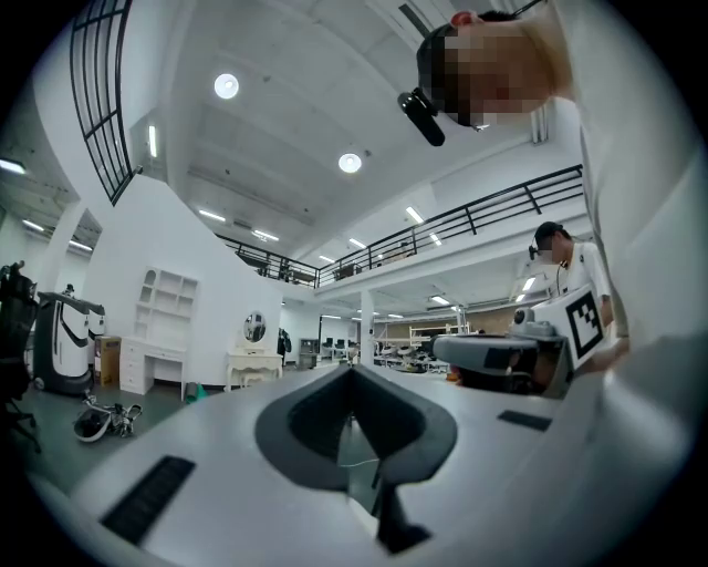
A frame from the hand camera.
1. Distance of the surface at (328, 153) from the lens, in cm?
around 386 cm
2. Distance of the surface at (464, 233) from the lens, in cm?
around 282 cm
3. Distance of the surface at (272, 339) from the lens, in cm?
around 305 cm
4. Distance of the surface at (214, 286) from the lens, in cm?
around 241 cm
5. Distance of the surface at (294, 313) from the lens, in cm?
around 613 cm
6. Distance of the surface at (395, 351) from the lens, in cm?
around 330 cm
